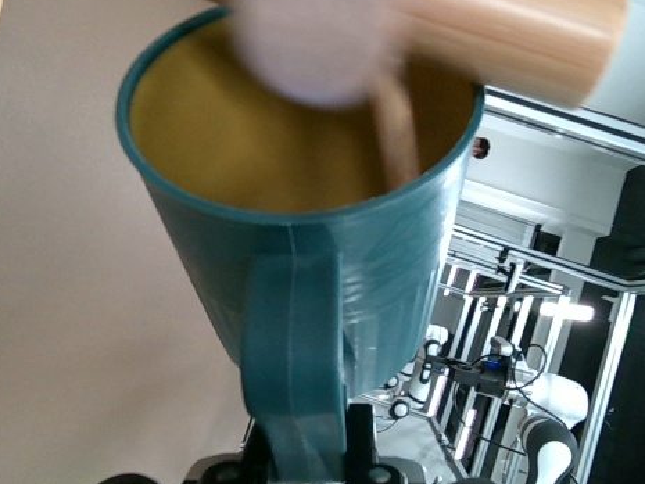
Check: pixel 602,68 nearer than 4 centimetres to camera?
No.
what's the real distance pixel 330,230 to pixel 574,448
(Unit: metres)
Close to 1.180 metres.
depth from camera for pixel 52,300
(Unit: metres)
The camera is 0.476 metres from pixel 52,300.
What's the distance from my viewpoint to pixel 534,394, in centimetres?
Estimated at 111.9 centimetres.
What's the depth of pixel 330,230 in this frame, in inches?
Somewhere near 3.6 inches.
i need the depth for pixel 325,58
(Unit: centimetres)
Somewhere near 11.0 centimetres.
